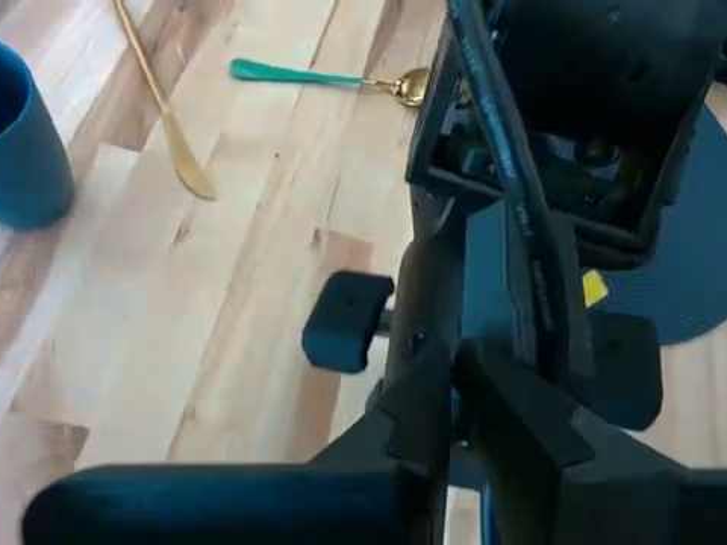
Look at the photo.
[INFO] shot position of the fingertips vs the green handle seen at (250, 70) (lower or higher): Lower
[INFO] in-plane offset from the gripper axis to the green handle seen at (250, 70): Left by 153 mm; up by 80 mm
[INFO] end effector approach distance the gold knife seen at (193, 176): 275 mm
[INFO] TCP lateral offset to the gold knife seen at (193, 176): Left by 181 mm
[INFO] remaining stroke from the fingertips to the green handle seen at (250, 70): 352 mm
